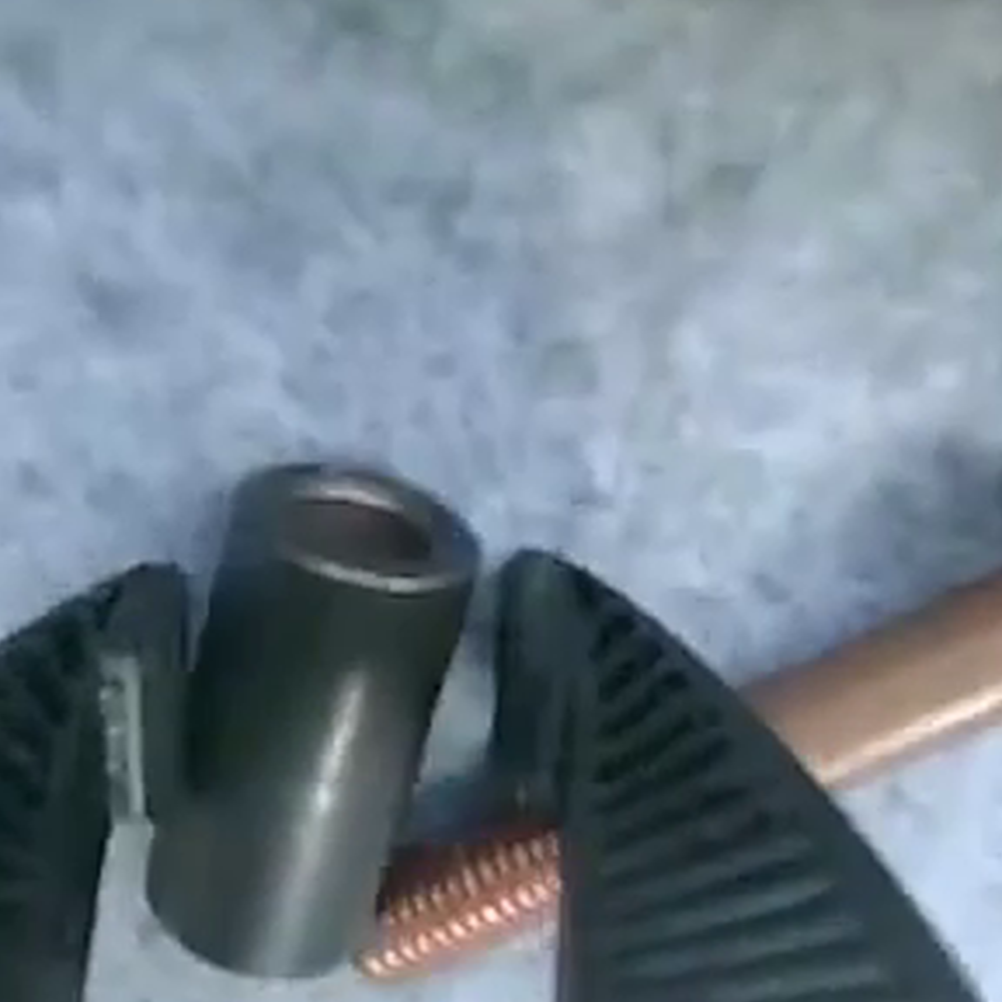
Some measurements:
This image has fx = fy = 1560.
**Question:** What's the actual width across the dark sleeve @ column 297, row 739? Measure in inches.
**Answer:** 0.7 in

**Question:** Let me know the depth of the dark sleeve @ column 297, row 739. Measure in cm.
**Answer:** 10.9 cm

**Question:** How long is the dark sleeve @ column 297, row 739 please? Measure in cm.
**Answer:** 3.8 cm

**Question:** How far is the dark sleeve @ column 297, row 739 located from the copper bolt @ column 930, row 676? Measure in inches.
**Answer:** 1.8 in

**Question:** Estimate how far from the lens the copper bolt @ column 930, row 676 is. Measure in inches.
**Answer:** 4.5 in

